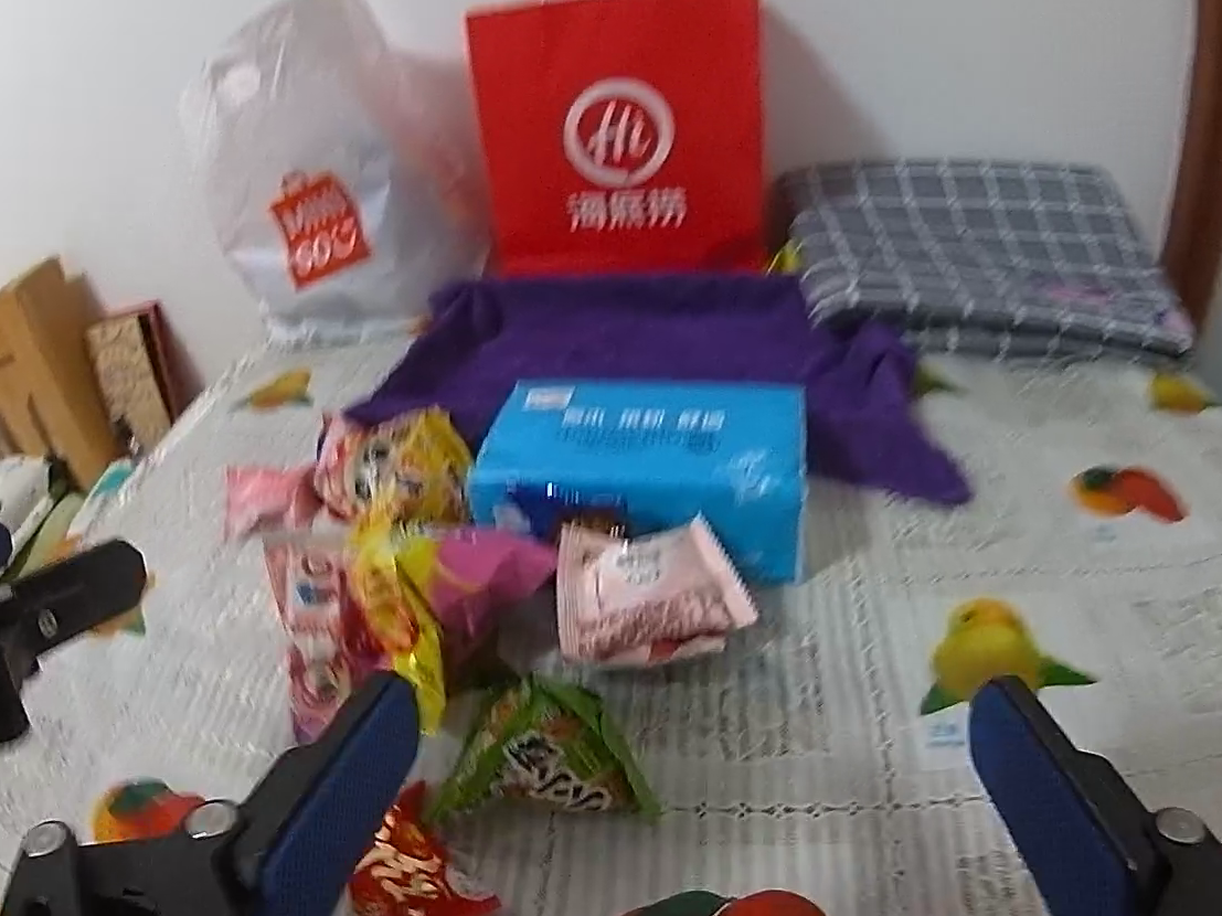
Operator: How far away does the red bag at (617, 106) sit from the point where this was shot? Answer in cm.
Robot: around 46.0 cm
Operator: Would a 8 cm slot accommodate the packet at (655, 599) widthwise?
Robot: yes
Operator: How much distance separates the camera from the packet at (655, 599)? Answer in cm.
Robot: around 26.4 cm
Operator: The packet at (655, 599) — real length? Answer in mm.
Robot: around 75 mm
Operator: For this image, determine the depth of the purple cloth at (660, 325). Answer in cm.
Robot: around 52.8 cm
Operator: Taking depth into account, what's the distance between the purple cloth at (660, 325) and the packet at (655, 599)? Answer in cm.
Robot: around 31.5 cm
